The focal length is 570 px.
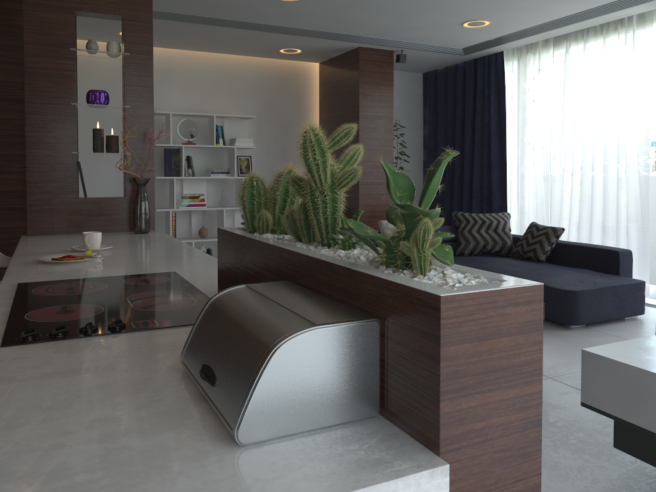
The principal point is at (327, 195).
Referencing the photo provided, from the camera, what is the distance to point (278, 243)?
1235 millimetres

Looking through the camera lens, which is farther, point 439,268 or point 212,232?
point 212,232

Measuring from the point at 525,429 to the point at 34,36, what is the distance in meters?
3.44

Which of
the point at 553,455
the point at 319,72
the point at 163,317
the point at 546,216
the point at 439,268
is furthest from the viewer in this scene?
the point at 319,72

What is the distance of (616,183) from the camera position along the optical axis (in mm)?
5358

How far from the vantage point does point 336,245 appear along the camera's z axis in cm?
119

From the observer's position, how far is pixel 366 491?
0.64 m

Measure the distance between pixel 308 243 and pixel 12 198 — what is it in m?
3.93

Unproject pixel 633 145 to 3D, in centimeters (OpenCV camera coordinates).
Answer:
(282, -47, 522)

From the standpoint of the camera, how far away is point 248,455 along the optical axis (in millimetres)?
714

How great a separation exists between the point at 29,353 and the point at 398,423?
0.77 metres

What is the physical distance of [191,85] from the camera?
21.8 feet

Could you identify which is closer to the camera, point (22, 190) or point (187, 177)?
point (22, 190)

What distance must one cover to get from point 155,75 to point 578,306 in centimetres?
497

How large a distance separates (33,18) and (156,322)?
2.69 meters

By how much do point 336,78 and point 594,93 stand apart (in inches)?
112

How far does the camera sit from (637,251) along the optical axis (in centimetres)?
520

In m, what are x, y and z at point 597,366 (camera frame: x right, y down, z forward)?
(0.92, 0.58, 1.93)

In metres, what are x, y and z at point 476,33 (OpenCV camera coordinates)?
(1.51, -1.64, 5.73)

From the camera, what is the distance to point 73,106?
3.40 meters

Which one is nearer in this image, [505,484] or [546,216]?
[505,484]

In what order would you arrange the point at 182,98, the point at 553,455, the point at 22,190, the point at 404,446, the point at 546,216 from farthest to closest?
the point at 182,98, the point at 546,216, the point at 22,190, the point at 553,455, the point at 404,446

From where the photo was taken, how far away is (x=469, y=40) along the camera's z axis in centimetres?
600
